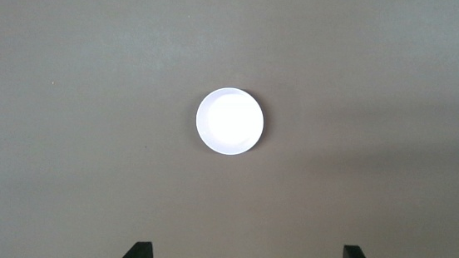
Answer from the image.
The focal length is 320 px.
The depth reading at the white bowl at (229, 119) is 0.608 metres.
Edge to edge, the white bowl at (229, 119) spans 0.122 metres.
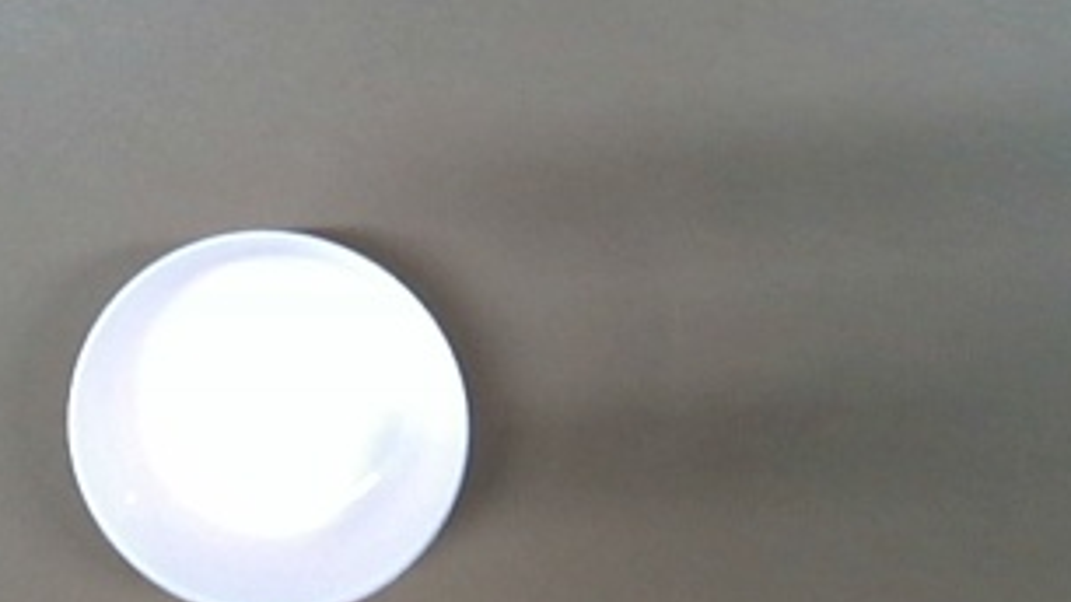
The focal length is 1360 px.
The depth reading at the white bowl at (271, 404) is 0.440 metres.
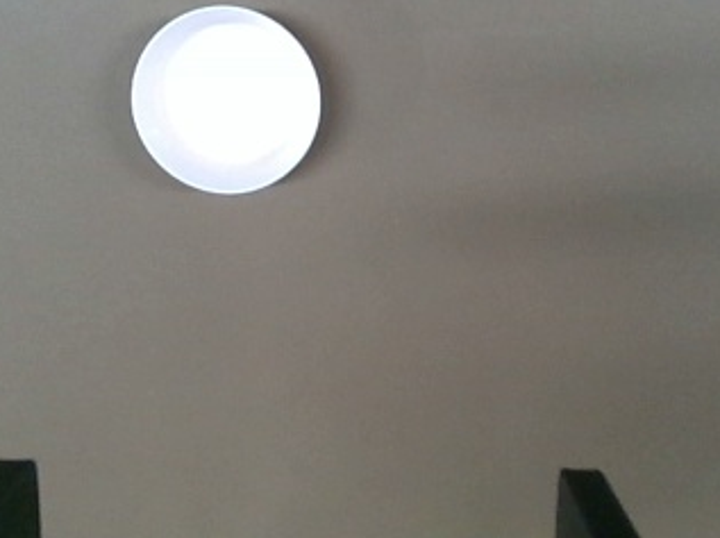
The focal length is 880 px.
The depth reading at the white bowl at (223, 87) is 0.590 metres.
